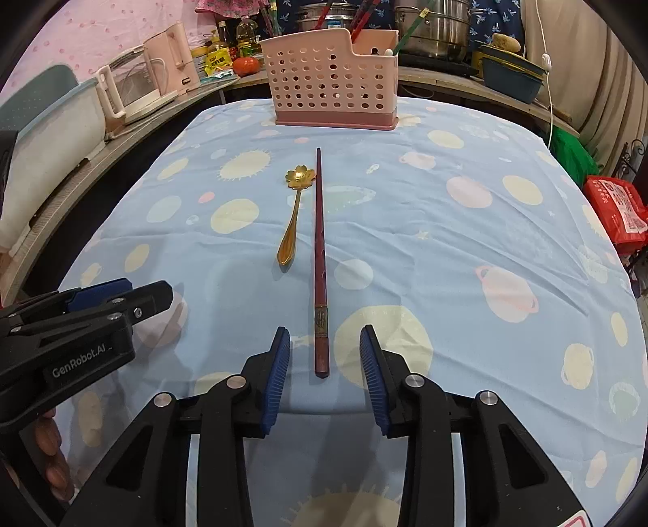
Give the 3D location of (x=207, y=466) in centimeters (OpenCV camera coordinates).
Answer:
(-2.8, 4.6, 4.2)

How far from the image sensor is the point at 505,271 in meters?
0.146

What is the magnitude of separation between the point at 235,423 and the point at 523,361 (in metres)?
0.153

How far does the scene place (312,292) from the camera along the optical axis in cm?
15.4

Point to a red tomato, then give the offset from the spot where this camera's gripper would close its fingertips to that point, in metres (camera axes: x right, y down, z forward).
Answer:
(245, 66), offset (-0.273, -0.732, 0.472)

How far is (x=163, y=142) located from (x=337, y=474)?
752 millimetres

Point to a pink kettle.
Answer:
(172,61)

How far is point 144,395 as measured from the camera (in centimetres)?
11.7

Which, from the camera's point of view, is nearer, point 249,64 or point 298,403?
point 298,403

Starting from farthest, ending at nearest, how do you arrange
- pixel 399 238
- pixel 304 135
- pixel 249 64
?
1. pixel 249 64
2. pixel 304 135
3. pixel 399 238

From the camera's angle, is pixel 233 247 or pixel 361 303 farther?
pixel 233 247

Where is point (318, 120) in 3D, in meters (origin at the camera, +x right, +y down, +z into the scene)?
(-0.010, -0.220, 0.315)

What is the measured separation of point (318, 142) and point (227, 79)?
49.4 centimetres

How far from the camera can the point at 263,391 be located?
75 millimetres

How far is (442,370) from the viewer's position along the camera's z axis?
0.380ft

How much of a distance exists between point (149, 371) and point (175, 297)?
0.192 feet

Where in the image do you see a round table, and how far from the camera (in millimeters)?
(465,251), 160 millimeters

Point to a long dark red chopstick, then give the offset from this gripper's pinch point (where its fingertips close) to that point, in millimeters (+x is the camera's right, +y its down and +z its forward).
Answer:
(319,259), offset (-5, -45, 38)

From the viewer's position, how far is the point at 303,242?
0.180 metres

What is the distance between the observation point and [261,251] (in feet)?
0.585

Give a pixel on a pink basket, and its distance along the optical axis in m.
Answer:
(332, 93), 0.274 m

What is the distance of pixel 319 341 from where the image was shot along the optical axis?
0.431ft

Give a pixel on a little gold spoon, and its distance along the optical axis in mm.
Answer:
(293, 214), 200 mm
